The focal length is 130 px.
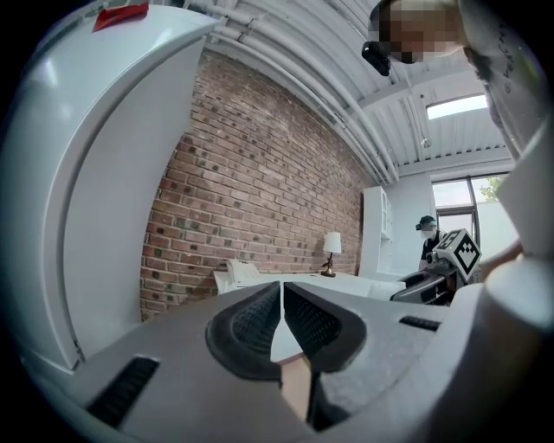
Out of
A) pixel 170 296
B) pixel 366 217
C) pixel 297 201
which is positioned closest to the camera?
pixel 170 296

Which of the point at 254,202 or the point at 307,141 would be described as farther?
the point at 307,141

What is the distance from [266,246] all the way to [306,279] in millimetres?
368

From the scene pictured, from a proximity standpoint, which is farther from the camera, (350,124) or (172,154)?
(350,124)

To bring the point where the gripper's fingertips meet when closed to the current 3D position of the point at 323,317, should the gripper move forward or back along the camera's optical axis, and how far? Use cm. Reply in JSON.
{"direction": "back", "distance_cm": 5.1}

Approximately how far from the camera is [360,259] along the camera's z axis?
1.681m

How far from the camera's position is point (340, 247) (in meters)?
1.047

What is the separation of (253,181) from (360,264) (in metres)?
1.658

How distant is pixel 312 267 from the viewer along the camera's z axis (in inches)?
42.96

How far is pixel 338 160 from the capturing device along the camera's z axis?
4.801 ft

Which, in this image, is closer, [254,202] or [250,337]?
[250,337]

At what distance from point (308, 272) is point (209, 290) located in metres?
0.778

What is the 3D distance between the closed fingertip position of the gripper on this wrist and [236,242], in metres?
0.690

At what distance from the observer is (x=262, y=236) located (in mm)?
844

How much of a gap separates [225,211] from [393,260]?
284.4 centimetres

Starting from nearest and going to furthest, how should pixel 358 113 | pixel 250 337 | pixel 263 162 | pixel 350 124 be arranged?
pixel 250 337 < pixel 263 162 < pixel 358 113 < pixel 350 124

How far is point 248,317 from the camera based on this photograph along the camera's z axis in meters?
0.062

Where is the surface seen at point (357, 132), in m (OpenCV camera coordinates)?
(1.038, -1.154, 1.395)

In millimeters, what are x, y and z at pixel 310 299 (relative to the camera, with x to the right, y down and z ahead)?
(20, 50, 73)

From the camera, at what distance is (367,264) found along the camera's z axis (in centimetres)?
144.5

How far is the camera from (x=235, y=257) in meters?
0.734

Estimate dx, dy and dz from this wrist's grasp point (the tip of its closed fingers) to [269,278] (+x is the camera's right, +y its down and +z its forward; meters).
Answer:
(-0.064, 0.310, 0.656)

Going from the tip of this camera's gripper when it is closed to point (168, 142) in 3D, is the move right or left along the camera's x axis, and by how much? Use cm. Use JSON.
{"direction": "left", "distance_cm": 47.1}

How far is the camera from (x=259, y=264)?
32.22 inches

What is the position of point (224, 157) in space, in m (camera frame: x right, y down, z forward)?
(-0.329, -0.382, 0.720)

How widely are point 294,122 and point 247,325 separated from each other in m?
1.427

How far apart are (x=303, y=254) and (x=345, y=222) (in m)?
0.765
